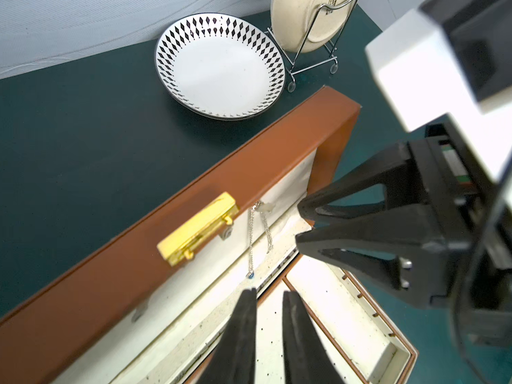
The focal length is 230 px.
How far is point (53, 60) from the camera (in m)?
0.34
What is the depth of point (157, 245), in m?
0.09
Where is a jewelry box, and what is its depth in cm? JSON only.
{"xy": [107, 286], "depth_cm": 8.4}
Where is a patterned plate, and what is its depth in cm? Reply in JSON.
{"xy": [221, 68], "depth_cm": 40.3}
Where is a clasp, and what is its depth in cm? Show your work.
Position in the image: (197, 229)
Opposite edges: (190, 218), (208, 241)
Size in pixels = √((208 − 190)² + (241 − 218)²) = 29 px
Real size ≈ 1.1 cm
Depth = focal length × real size / size in pixels = 230 × 1.1 / 29 = 8.7 cm
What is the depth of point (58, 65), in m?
0.34
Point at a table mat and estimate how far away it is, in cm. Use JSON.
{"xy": [54, 135], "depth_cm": 30.4}
